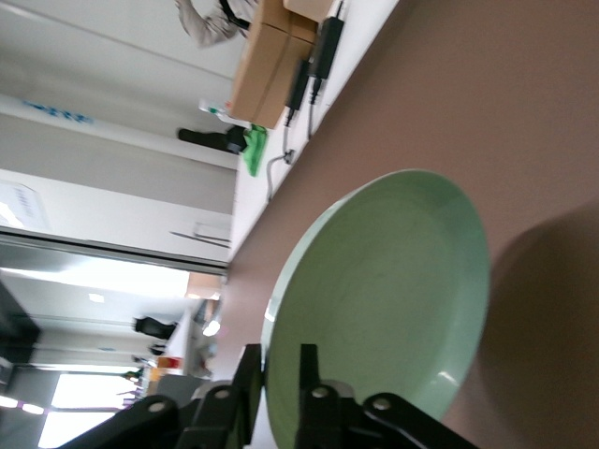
Operator: Has the point at (321,196) got more than 30 centimeters of space between it and the camera?
Robot: yep
Operator: is the point at (244,173) closer than 60 centimeters to the camera
Robot: nope
Operator: depth check: the point at (546,211) vs the point at (81,49), which is farther
Robot: the point at (81,49)
Operator: Roughly how much farther back than the point at (366,342) is the point at (139,27) in cm?
Robot: 204.6 centimeters
Operator: Give me the depth of the point at (537,289). Give it in cm.
Robot: 22.4 centimeters
